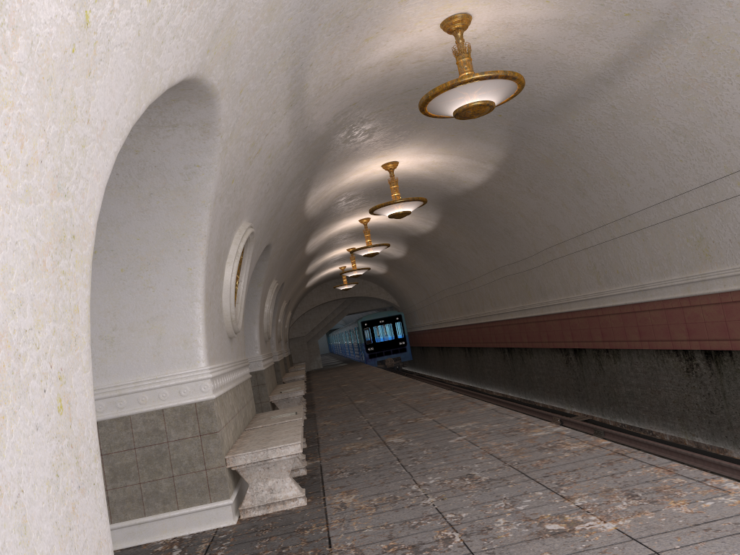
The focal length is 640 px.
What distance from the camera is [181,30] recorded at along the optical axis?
2.95 metres

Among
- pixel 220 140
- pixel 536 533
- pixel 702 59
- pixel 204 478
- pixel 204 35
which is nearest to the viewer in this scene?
pixel 204 35

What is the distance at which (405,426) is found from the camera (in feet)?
27.1

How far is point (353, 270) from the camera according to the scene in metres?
19.9

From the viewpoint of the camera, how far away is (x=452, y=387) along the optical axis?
1965 cm

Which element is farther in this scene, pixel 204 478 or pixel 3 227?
pixel 204 478

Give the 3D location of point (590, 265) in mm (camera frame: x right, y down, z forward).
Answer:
(3585, -194, 10406)

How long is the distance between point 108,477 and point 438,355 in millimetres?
20336

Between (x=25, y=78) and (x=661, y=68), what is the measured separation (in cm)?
609

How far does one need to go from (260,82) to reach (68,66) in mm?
2697

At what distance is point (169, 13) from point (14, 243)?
143cm

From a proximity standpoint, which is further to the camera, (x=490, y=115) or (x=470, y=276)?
(x=470, y=276)

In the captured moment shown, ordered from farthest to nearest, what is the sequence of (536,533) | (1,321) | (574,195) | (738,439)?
(574,195)
(738,439)
(536,533)
(1,321)

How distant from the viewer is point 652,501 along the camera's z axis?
3.70 metres

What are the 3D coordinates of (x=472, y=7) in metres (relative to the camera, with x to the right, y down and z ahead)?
(0.94, -2.48, 5.89)

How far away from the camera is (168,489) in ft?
16.2

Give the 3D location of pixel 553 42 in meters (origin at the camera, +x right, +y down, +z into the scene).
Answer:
(1.88, -2.40, 6.56)

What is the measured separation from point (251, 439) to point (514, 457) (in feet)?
7.68

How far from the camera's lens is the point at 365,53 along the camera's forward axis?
6.03 metres

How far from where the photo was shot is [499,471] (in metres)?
5.04

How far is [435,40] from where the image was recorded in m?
6.40

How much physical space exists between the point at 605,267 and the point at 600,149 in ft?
7.81
